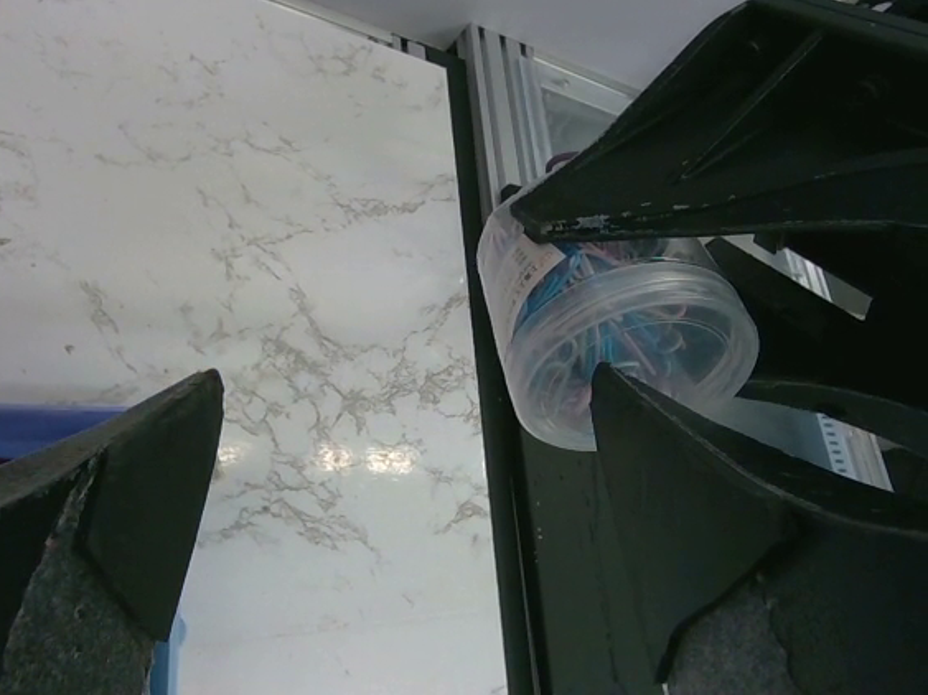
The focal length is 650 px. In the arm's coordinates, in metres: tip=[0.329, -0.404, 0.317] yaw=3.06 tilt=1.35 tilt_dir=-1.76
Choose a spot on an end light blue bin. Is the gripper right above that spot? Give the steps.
End light blue bin: pixel (10, 432)
Spot straight below the gripper: (183, 522)
Gap right in the picture ≈ -0.100 m
Gap up in the picture ≈ 0.037 m
Picture right, in the arm's axes = (cos(yaw), sin(yaw)) = (cos(3.06), sin(3.06)) = (-0.997, 0.082)
Picture up, in the arm's axes = (-sin(yaw), cos(yaw)) = (-0.082, -0.997)
Move = gap right · picture right + gap up · picture up = -0.100 · (-0.997, 0.082) + 0.037 · (-0.082, -0.997) = (0.097, -0.045) m
New position = tip + move = (0.329, -0.404) + (0.097, -0.045) = (0.426, -0.449) m
Distance to move = √(0.097² + (-0.045)²) = 0.107 m
Lined up (within 0.02 m)? 0.107 ≥ 0.02, so no
